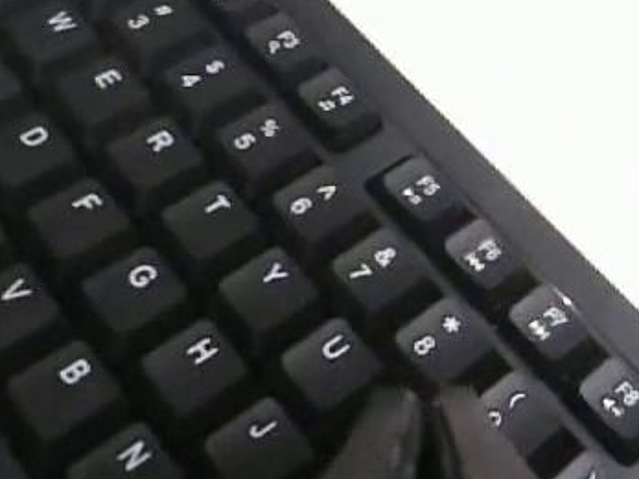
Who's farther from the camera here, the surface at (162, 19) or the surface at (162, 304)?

surface at (162, 19)

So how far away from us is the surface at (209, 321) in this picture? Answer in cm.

16.8

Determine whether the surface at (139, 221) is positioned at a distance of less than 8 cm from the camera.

no

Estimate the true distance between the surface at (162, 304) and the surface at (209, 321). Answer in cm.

0.9

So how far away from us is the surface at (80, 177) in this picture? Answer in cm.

18.4

